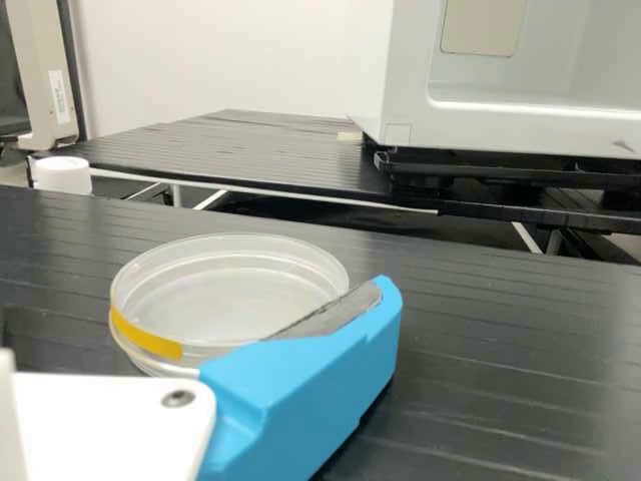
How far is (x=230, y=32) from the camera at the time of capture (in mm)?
872

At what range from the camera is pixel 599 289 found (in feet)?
0.765

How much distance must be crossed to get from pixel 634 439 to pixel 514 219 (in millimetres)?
260

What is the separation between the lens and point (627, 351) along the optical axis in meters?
0.185

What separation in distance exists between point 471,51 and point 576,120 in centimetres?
29.4

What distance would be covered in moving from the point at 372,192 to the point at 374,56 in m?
0.119

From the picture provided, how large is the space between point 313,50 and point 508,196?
59.6 cm

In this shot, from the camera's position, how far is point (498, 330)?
19.4 cm

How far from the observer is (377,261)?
0.250m

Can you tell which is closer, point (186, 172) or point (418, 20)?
point (418, 20)

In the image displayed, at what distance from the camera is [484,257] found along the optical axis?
0.262 m

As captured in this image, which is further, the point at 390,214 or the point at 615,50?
the point at 615,50

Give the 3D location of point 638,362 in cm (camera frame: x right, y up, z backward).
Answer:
(12.5, -4.8, -17.8)

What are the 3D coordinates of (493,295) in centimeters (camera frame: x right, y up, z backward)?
(8.4, -2.7, -22.1)

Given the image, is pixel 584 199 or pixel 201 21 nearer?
pixel 584 199

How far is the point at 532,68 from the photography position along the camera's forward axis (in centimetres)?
61.0

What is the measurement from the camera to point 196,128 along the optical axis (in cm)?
69.3
